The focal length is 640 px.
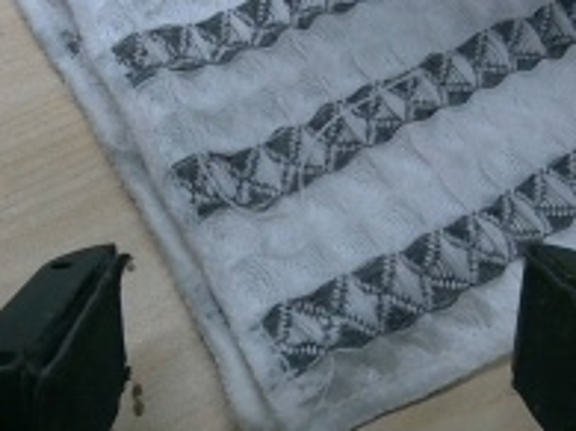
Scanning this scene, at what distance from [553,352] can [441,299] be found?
0.128ft

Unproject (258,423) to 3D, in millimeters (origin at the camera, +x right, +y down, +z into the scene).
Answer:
(-5, 36, 110)

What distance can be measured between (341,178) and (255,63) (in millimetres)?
34

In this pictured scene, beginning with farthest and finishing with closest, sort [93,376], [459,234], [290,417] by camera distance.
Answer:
1. [459,234]
2. [290,417]
3. [93,376]

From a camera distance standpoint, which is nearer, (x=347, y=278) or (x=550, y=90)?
(x=347, y=278)

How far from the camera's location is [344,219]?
13.0cm

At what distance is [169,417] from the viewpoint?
0.364 feet

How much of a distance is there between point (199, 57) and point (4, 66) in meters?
0.043

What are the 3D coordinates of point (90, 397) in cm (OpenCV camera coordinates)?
(-2.5, 2.3, 7.9)

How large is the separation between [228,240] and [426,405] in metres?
0.048

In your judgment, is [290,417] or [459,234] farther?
[459,234]

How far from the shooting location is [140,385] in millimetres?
113

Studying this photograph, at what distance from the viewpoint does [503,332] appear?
12.3 centimetres

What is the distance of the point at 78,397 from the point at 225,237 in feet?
0.179

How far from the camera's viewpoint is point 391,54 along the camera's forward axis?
15.1cm

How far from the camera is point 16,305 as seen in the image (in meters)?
0.076

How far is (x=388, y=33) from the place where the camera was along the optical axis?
0.153 m

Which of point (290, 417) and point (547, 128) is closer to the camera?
point (290, 417)

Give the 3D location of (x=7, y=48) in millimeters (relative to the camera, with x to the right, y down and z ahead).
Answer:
(-63, -37, 143)

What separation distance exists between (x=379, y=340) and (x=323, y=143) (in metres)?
0.044

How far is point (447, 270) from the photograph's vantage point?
0.416 ft

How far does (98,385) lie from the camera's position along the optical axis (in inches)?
3.22

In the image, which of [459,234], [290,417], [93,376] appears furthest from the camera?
[459,234]
